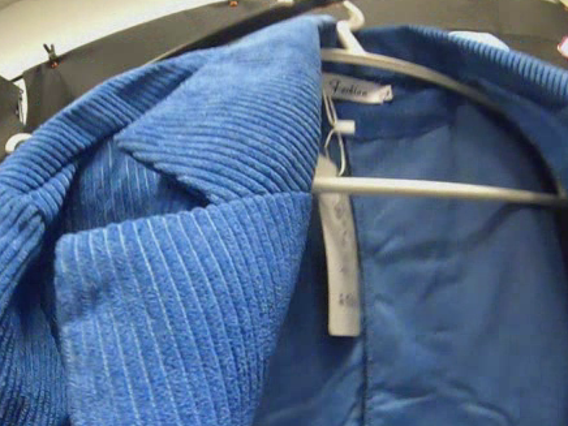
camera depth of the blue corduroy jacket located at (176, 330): 9.0 cm
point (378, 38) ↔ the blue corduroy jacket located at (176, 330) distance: 24.8 cm
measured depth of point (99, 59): 97.5 cm
